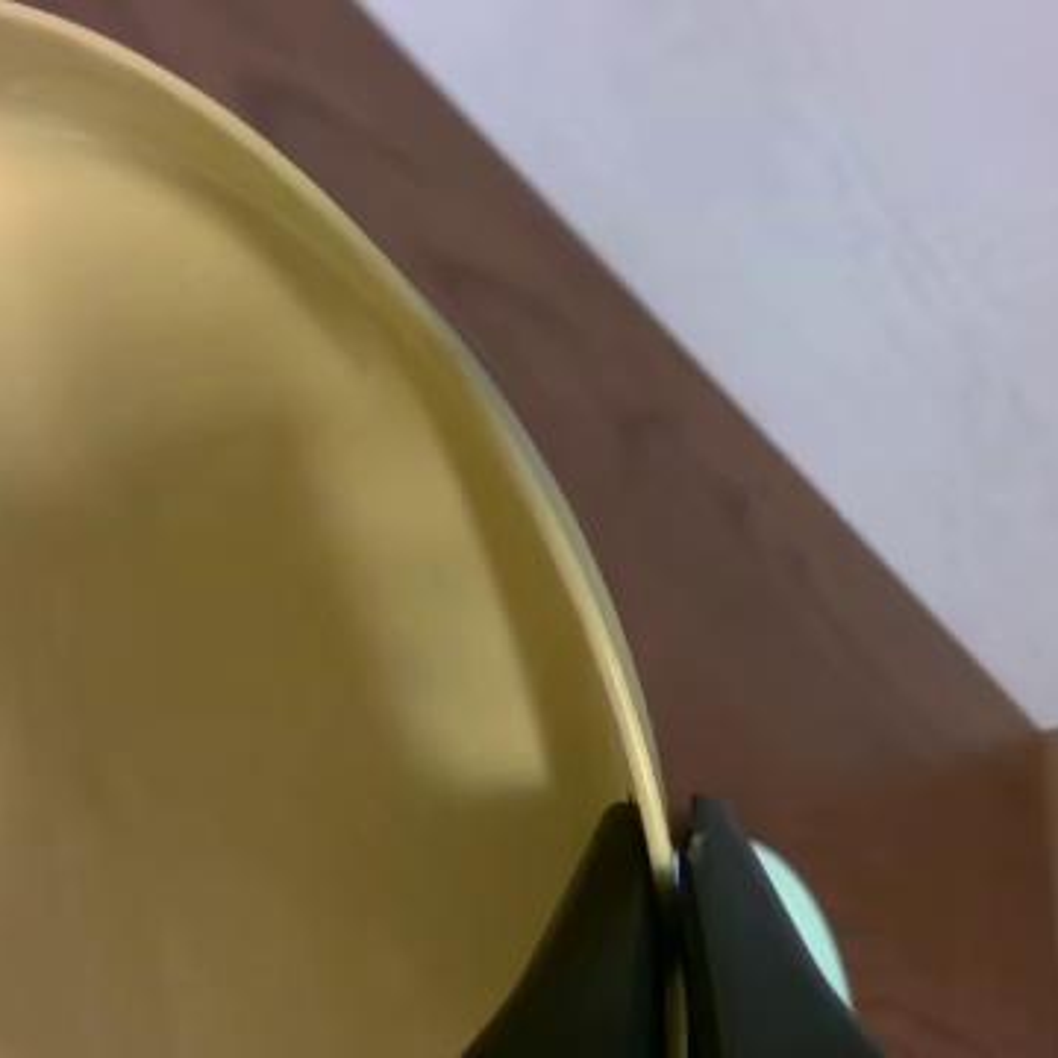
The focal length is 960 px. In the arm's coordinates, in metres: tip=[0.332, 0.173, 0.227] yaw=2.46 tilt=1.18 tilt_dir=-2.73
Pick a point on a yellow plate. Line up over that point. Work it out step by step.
Yellow plate: pixel (183, 733)
Spot straight below the gripper: (437, 909)
Offset right in the picture ≈ -0.023 m
Offset up in the picture ≈ 0.022 m
Picture right, in the arm's axes = (cos(yaw), sin(yaw)) = (cos(2.46), sin(2.46)) = (-0.777, 0.630)
Picture up, in the arm's axes = (-sin(yaw), cos(yaw)) = (-0.630, -0.777)
Move = offset right * picture right + offset up * picture up = -0.023 * (-0.777, 0.630) + 0.022 * (-0.630, -0.777) = (0.004, -0.032) m
New position = tip + move = (0.332, 0.173) + (0.004, -0.032) = (0.336, 0.141) m
Distance to move = sqrt(0.004^2 + (-0.032)^2) = 0.032 m
Lined up already (within 0.02 m)? 0.032 >= 0.02, so no
